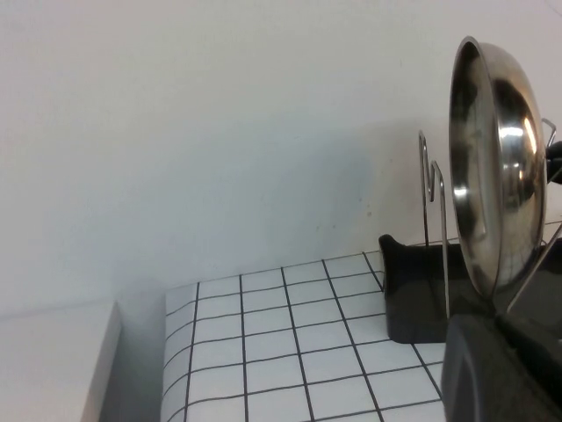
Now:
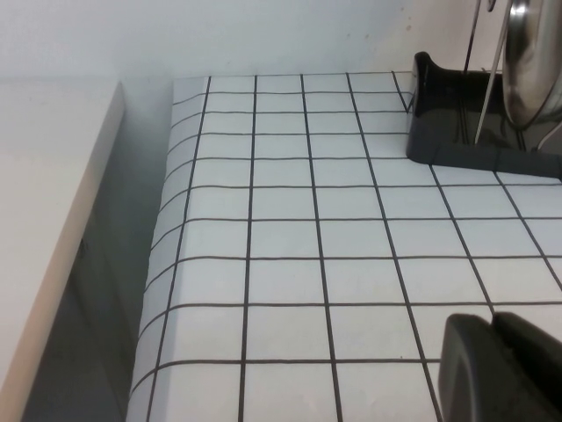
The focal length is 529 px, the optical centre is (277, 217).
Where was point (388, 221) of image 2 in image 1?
[382, 411]
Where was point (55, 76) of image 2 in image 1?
[55, 307]
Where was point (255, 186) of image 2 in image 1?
[249, 393]
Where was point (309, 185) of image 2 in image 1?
[301, 384]
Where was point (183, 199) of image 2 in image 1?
[181, 417]
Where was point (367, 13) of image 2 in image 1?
[330, 209]
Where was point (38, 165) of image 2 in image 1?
[40, 403]
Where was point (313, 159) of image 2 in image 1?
[302, 354]
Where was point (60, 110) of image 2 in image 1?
[60, 340]
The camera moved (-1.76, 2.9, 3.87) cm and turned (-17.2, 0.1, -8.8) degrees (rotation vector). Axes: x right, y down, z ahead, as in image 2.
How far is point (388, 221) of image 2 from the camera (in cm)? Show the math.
Same point in image 1: (382, 411)
Lens distortion: small
With the camera's turn undone = (382, 411) rotated by (17.2, -0.1, 8.8) degrees = (357, 257)
Parallax in y = 257 - 221 = 36 px
Pixels from centre = 257 - 217 = 40 px
Depth = (focal length * move down - pixels from centre * move ahead) / parallax = (529 * 2.9 - 40 * 3.87) / 36 = (1534.1 - 154.8) / 36 = 1379.3 / 36 = 38.3 cm
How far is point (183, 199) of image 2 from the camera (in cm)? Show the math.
Same point in image 1: (181, 417)
Lens distortion: small
With the camera's turn undone = (181, 417) rotated by (17.2, -0.1, 8.8) degrees = (170, 234)
Parallax in y = 234 - 199 = 35 px
Pixels from centre = 234 - 217 = 17 px
Depth = (focal length * move down - pixels from centre * move ahead) / parallax = (529 * 2.9 - 17 * 3.87) / 35 = (1534.1 - 65.79) / 35 = 1468.31 / 35 = 42.0 cm
